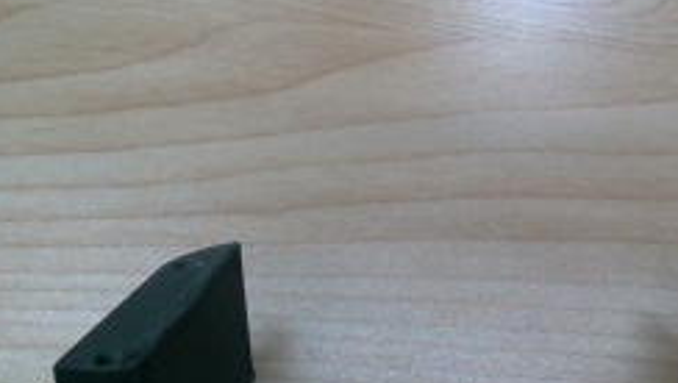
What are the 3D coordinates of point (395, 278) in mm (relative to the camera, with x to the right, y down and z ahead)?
(11, 16, 112)

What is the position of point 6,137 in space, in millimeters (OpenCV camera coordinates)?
(-71, -11, 142)

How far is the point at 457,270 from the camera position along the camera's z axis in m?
0.111

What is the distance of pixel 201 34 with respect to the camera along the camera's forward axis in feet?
0.503

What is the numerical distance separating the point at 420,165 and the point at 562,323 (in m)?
0.043

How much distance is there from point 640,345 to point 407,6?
0.096 meters

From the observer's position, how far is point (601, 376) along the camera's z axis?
0.097m

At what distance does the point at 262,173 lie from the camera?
0.129 metres

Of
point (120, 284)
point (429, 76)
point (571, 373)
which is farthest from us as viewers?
point (429, 76)

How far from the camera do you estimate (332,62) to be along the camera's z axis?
0.144m

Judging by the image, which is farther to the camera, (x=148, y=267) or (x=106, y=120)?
(x=106, y=120)

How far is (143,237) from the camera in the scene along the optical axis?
0.123 meters

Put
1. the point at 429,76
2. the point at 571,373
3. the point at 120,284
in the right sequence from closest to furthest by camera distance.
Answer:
the point at 571,373, the point at 120,284, the point at 429,76

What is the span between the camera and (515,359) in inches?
3.95

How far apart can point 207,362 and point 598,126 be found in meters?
0.093

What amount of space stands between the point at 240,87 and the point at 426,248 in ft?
0.192

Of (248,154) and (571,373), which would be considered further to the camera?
(248,154)

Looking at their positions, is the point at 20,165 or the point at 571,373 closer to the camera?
the point at 571,373

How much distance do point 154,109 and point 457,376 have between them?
88 millimetres

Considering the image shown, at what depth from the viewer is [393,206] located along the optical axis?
120 millimetres

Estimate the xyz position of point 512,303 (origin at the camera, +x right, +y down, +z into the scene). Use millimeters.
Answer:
(32, 20, 106)

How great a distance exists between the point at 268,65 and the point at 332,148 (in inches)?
1.14

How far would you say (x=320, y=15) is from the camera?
153 millimetres
